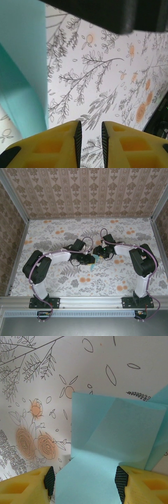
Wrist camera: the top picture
In image space, the end effector points at the sheet at (5, 52) after moving up.
Depth-wise, along the approach, the sheet at (5, 52) lies in front of the fingers by 30 mm.
The left/right gap between the gripper fingers and the sheet at (5, 52) measures 57 mm left.
